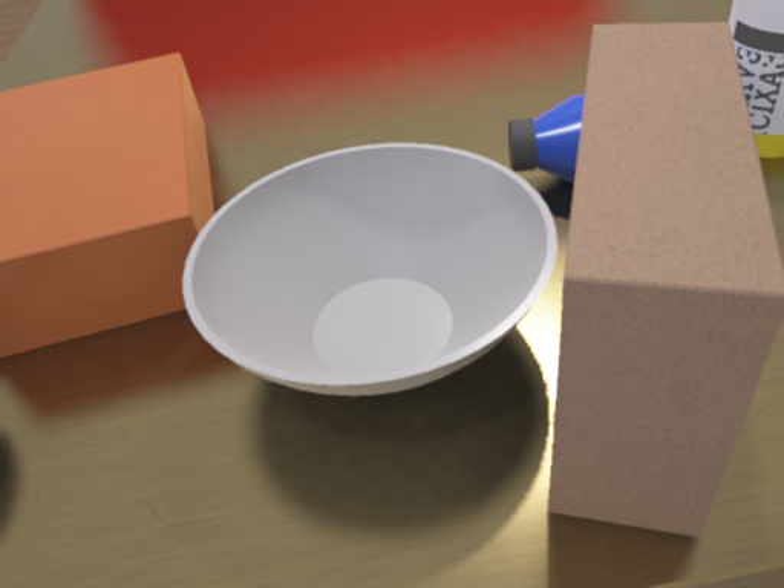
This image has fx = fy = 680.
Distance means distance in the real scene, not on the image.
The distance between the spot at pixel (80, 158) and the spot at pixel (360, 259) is 169 millimeters.
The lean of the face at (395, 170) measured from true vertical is 32 deg.
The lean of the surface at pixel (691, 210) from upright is 90 deg.
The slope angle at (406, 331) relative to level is 0 deg.
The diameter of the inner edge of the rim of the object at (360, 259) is 154 millimeters.
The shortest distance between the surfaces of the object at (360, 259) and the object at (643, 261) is 6 millimeters.
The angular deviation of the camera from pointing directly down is 48 deg.
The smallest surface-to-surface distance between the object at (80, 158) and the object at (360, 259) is 11 millimeters.
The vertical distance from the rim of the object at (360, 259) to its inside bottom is 53 millimeters.
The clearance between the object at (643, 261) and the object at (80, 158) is 178 millimeters.
